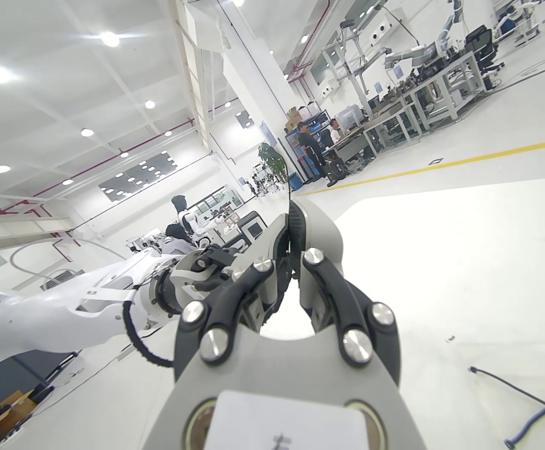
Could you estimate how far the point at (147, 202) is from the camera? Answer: About 6000 mm.
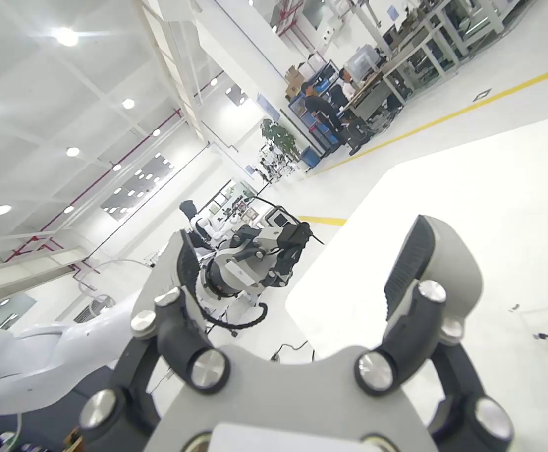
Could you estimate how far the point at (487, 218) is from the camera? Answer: About 322 mm.
